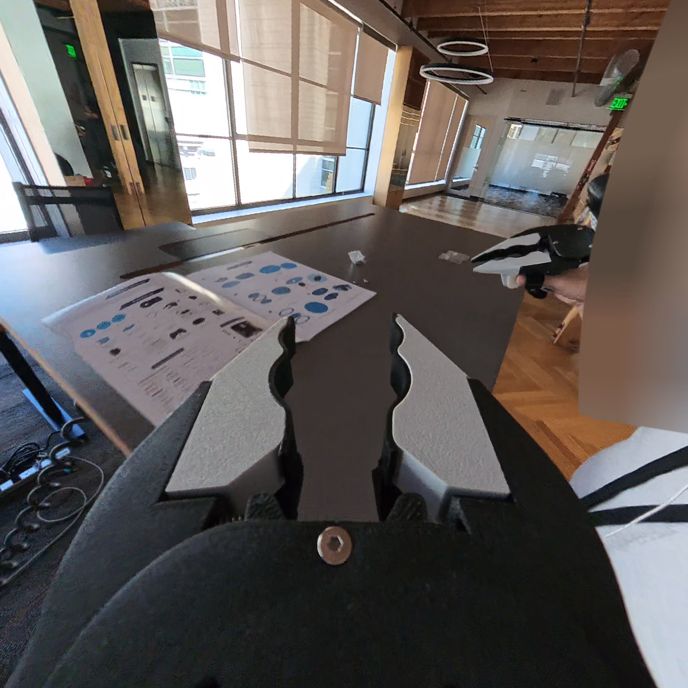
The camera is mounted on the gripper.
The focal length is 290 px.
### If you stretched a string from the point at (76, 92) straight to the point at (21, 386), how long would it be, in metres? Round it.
2.1 m.

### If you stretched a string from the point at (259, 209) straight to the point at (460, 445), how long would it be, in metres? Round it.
4.9 m.

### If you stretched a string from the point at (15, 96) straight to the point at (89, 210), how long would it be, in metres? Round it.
1.1 m.

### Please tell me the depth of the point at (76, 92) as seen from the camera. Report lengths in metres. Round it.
2.1 m.

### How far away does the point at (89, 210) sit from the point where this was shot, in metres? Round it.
1.8 m.

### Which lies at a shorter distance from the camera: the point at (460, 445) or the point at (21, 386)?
The point at (460, 445).

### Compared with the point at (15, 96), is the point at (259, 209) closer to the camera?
No.

